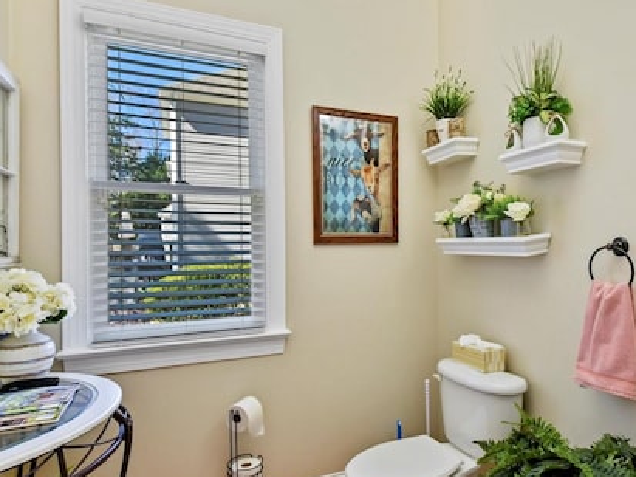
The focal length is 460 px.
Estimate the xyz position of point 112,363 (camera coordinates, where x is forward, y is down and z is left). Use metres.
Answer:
(1.95, 0.51, 0.82)

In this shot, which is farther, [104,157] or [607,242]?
[104,157]

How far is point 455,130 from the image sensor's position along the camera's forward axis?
218 centimetres

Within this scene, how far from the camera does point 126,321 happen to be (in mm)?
2025

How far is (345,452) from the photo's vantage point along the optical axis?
228 cm

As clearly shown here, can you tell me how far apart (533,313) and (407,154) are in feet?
3.51

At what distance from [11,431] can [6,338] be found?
21.7 inches

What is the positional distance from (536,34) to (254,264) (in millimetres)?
1583

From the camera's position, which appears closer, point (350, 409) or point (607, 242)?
point (607, 242)

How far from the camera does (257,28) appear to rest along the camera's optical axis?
2.17 meters

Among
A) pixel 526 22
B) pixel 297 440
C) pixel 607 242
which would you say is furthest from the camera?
pixel 297 440

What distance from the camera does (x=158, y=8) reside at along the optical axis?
80.0 inches

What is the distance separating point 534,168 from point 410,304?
3.39ft

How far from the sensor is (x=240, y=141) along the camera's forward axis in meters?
2.20

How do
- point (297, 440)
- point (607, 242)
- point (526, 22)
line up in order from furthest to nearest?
1. point (297, 440)
2. point (526, 22)
3. point (607, 242)

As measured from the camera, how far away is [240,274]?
7.18 feet

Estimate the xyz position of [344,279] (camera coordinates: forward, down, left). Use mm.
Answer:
(2301, 209, -145)

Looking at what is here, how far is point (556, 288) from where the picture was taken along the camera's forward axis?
1.70 metres

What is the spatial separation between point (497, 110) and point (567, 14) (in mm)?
465

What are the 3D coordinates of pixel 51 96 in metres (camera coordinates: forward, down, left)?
(1.93, -0.55, 1.03)

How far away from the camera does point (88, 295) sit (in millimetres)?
1939

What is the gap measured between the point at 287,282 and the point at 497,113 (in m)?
1.25
